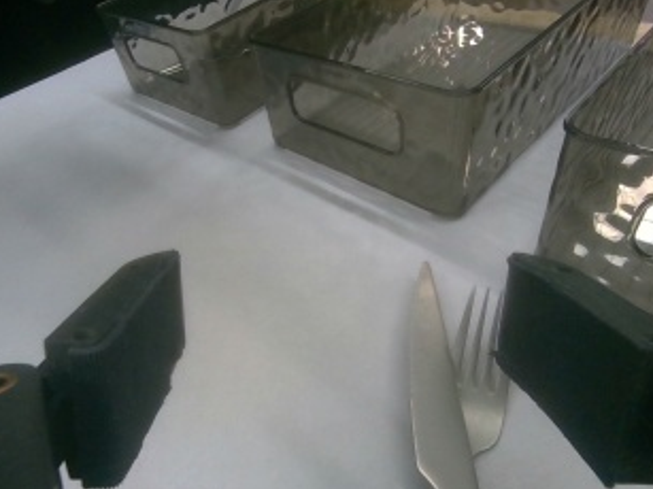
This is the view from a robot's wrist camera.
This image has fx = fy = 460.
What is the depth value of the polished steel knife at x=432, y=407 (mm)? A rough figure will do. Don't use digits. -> one hundred seventy-six millimetres
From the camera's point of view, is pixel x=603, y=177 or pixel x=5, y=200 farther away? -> pixel x=5, y=200
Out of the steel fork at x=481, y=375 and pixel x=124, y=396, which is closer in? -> pixel x=124, y=396
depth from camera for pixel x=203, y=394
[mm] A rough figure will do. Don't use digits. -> one hundred ninety-nine millimetres
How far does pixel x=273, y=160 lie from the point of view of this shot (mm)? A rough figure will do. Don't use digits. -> three hundred twenty-two millimetres
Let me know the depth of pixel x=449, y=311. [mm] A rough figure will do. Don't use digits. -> two hundred seventeen millimetres
